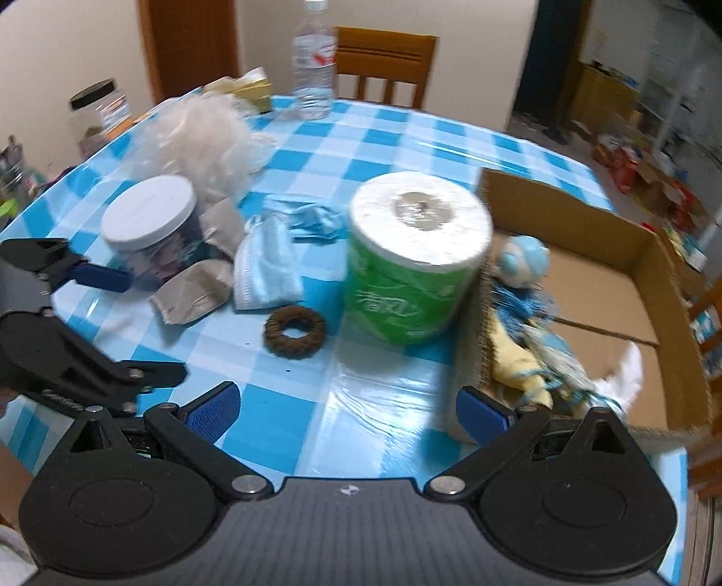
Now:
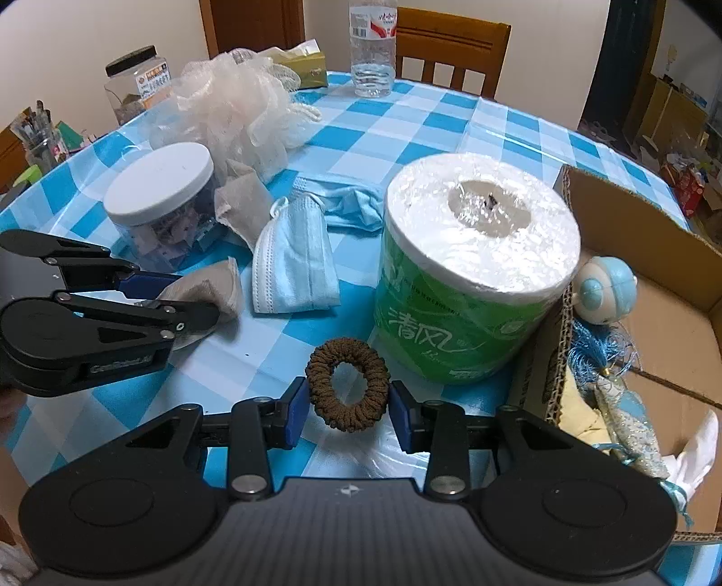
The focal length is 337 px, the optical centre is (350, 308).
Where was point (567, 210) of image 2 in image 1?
[481, 206]
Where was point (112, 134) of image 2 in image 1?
[80, 167]
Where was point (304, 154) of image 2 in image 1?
[264, 176]
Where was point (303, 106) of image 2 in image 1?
[260, 135]
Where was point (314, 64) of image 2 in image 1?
[262, 91]
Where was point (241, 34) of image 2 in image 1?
[177, 57]
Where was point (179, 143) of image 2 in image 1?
[161, 176]
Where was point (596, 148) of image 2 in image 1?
[518, 145]
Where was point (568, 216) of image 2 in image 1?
[482, 210]
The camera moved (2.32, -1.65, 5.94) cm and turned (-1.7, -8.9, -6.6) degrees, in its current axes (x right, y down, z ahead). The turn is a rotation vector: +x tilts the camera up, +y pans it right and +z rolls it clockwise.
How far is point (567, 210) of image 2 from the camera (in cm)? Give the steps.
Same point in image 1: (481, 206)
Lens distortion: too large to triangulate
Depth by eye ≈ 14.1 cm
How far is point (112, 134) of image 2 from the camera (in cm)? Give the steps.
Same point in image 1: (80, 167)
Lens distortion: too large to triangulate
Depth by eye ≈ 36.3 cm
